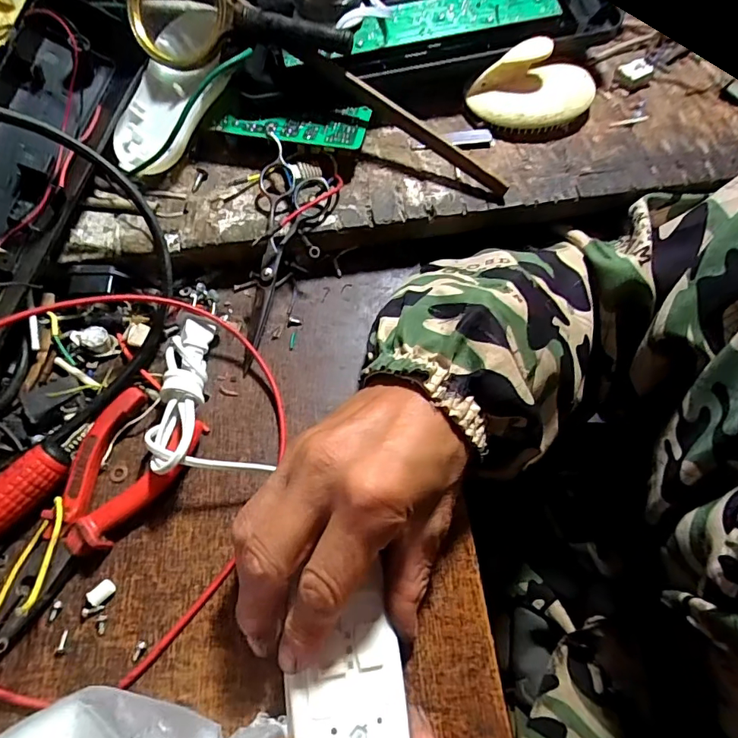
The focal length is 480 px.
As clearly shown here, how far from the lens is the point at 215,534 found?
267mm

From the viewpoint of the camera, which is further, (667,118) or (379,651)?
(667,118)

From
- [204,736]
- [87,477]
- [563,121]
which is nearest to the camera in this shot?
[204,736]

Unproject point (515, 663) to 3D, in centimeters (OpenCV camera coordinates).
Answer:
(14.9, 29.9, 49.1)

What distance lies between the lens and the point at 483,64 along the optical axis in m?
0.34

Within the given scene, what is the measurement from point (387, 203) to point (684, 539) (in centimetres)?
28.5

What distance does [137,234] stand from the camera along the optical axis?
1.043 feet

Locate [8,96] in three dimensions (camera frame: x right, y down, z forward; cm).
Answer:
(-23.7, -18.0, 31.8)

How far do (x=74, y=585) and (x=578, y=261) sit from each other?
357 millimetres

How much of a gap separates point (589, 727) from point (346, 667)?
1.093 feet

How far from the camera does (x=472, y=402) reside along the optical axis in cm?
23.3

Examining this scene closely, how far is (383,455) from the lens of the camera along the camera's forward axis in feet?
0.66

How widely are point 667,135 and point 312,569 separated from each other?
38.6cm

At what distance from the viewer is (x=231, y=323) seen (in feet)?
1.06

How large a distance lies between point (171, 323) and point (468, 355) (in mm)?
198

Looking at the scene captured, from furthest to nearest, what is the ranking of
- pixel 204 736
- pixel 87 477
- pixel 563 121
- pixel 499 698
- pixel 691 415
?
pixel 563 121, pixel 691 415, pixel 87 477, pixel 499 698, pixel 204 736

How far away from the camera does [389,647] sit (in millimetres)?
225

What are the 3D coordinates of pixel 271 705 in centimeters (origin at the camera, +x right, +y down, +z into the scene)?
(-4.7, 16.1, 23.2)

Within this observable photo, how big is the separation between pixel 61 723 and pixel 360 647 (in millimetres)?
116

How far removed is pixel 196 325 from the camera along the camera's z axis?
0.30 metres

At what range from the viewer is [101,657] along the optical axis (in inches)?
9.44

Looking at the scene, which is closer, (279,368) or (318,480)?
(318,480)

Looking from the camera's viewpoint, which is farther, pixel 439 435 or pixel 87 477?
pixel 87 477
